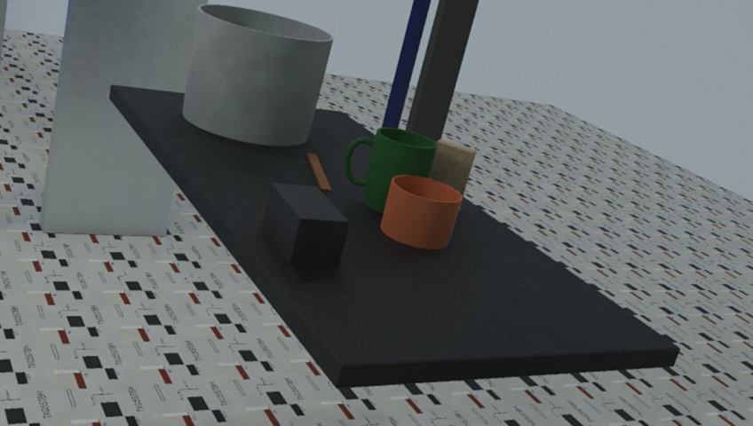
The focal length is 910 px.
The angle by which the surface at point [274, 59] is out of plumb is 1°.
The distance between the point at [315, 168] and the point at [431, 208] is 12.4 inches.
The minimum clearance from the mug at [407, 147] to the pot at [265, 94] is 8.7 inches.
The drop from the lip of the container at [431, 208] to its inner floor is 2.6 inches.
